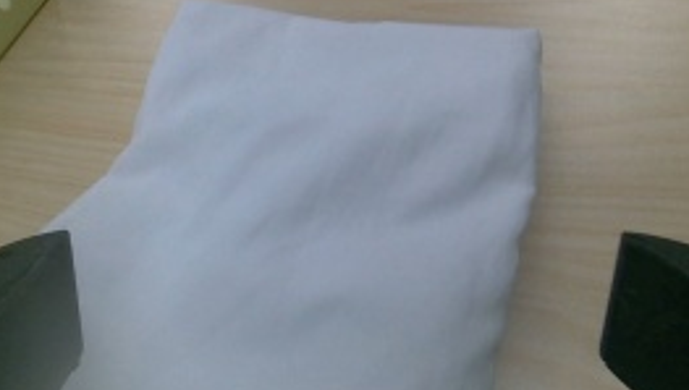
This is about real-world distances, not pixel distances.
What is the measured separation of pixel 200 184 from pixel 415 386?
0.363ft

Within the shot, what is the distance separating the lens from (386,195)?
7.95 inches

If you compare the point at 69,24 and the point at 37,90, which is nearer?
the point at 37,90

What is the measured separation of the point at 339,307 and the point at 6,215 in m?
0.168

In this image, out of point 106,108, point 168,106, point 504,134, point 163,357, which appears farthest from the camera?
point 106,108

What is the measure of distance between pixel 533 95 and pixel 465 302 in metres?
0.093

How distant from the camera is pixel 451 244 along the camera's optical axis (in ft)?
0.618

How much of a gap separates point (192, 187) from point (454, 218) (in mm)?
97

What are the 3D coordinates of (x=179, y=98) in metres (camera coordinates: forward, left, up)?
(0.236, 0.070, 0.041)

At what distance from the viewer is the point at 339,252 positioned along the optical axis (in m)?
0.186

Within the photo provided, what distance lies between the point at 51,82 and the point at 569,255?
0.866ft

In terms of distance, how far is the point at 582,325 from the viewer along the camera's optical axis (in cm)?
19.6

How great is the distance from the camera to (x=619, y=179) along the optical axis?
0.750 ft

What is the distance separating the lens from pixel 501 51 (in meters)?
0.230

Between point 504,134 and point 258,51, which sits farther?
point 258,51

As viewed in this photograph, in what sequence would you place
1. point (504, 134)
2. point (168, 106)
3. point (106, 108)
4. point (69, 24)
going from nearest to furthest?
point (504, 134) → point (168, 106) → point (106, 108) → point (69, 24)

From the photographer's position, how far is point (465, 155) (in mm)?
210

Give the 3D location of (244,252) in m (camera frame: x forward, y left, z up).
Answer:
(0.190, 0.034, -0.019)

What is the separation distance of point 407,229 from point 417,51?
0.080 m

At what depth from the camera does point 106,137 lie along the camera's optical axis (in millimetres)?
265

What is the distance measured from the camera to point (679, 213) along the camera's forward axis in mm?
218

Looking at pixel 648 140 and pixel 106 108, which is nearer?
pixel 648 140

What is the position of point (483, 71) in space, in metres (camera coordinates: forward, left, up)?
(0.225, -0.052, 0.047)
